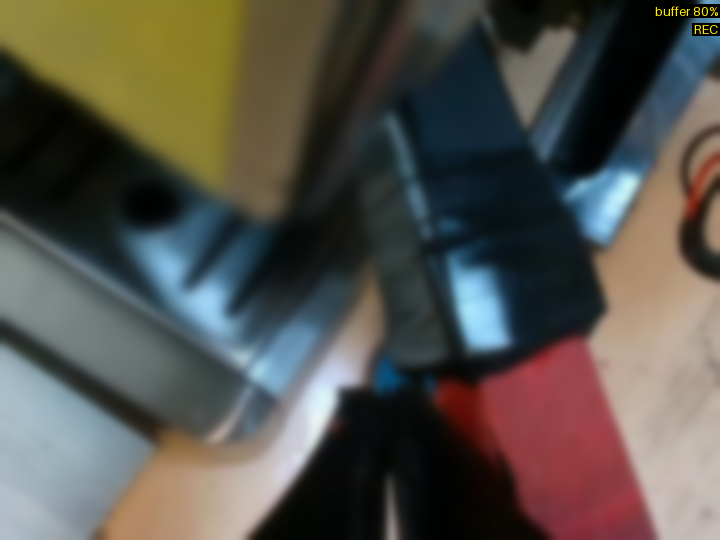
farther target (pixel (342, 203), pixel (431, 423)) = Pixel (342, 203)
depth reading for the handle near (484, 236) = 10 cm
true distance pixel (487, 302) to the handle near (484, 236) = 1 cm
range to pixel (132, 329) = 20 cm
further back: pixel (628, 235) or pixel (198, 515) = Pixel (628, 235)
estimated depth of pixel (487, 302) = 9 cm
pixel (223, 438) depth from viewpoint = 20 cm
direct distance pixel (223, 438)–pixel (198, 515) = 6 cm
